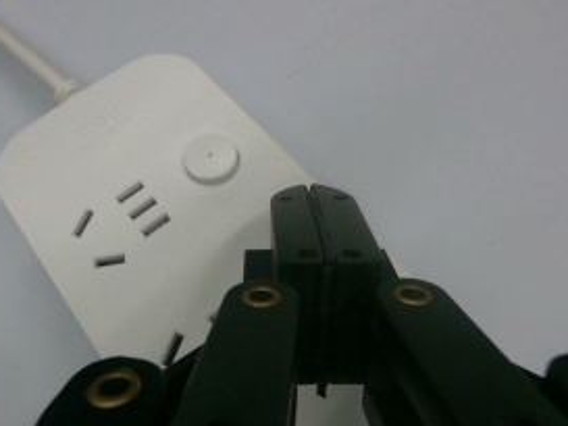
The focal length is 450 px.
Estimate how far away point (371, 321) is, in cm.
8.0
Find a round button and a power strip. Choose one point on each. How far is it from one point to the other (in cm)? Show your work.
Round button: pixel (209, 154), depth ≈ 12.0 cm
Power strip: pixel (142, 175), depth ≈ 12.1 cm
Gap in the image plane ≈ 1.9 cm
Depth gap = 12.1 - 12.0 = 0.1 cm
Distance = sqrt(gap in the image plane^2 + depth gap^2) = sqrt(1.9^2 + 0.1^2) = 1.9 cm
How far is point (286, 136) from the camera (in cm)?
16.0
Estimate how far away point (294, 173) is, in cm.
11.9
